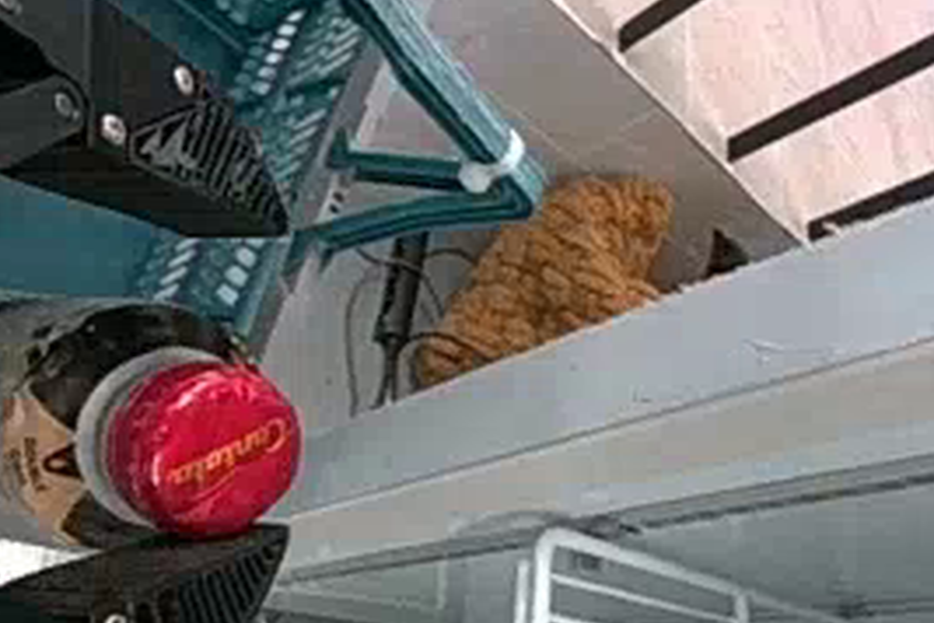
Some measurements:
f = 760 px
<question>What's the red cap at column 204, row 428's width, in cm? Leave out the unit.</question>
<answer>3.4</answer>
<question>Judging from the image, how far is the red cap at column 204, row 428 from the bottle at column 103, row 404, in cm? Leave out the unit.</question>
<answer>1.9</answer>
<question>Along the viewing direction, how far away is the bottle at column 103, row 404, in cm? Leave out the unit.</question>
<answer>14.4</answer>
